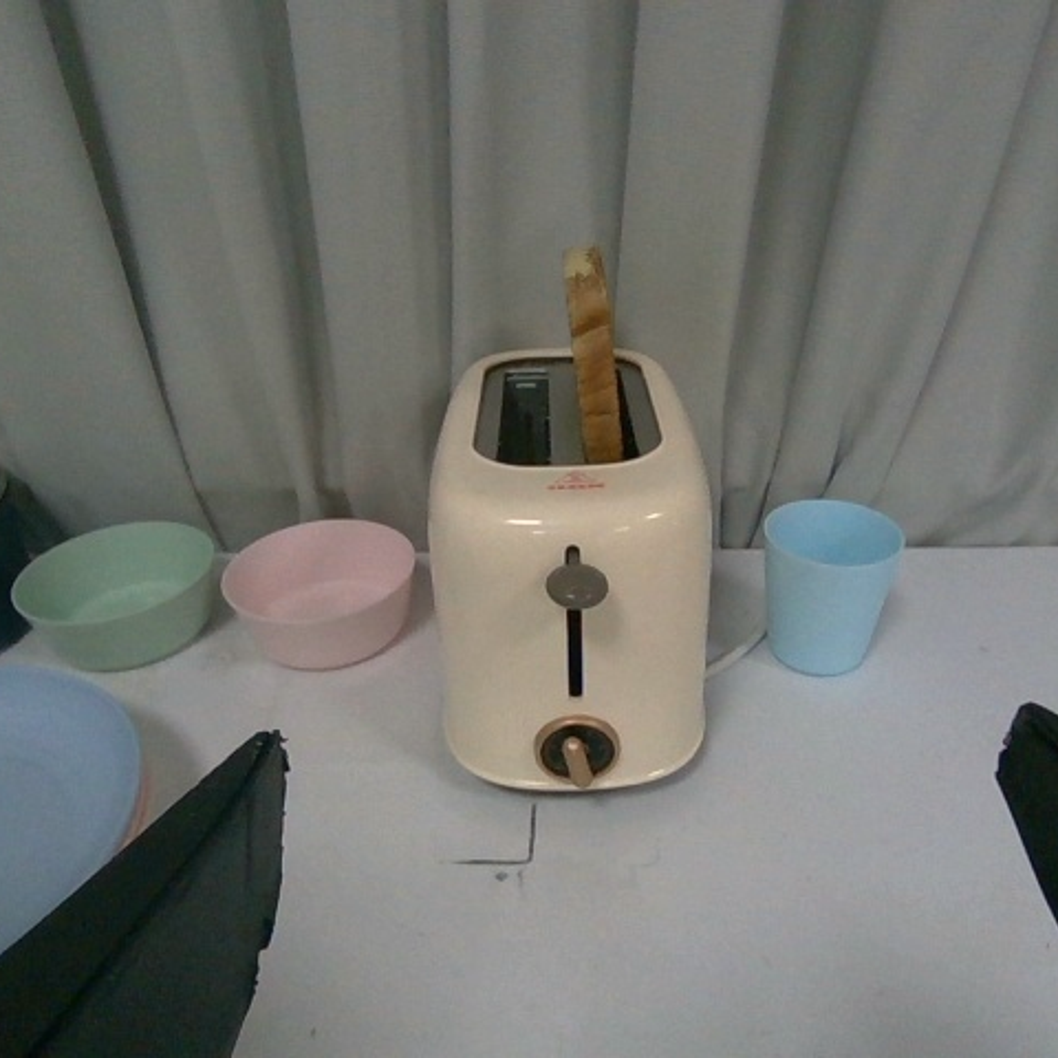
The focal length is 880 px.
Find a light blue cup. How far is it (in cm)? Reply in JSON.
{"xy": [807, 583], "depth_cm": 47.5}
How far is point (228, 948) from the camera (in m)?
0.086
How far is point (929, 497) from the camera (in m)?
0.590
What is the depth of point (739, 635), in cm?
54.4
